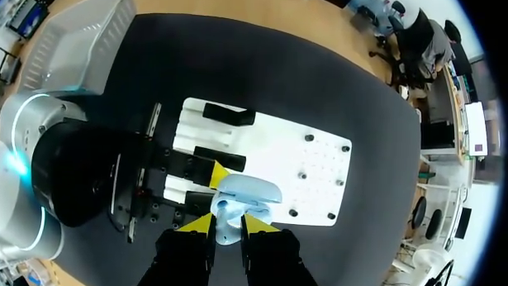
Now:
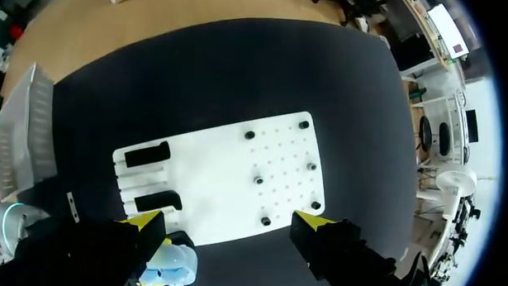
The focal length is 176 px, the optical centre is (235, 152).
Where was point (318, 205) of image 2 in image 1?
[333, 217]
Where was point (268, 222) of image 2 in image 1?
[295, 215]
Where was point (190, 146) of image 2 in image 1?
[262, 125]
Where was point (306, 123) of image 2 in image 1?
[348, 148]
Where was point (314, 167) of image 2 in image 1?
[341, 184]
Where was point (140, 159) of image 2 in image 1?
[219, 114]
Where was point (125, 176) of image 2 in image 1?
[187, 124]
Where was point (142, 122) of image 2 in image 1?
[226, 87]
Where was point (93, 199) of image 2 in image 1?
[137, 132]
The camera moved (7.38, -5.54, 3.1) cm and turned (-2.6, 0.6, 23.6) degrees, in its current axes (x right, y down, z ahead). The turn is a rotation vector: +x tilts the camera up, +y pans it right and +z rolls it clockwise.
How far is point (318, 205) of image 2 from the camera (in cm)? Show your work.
Same point in image 1: (333, 217)
Lens distortion: too large to triangulate
Depth ≈ 23.2 cm
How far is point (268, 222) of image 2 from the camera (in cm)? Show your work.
Same point in image 1: (295, 215)
Lens distortion: too large to triangulate
Depth ≈ 22.3 cm
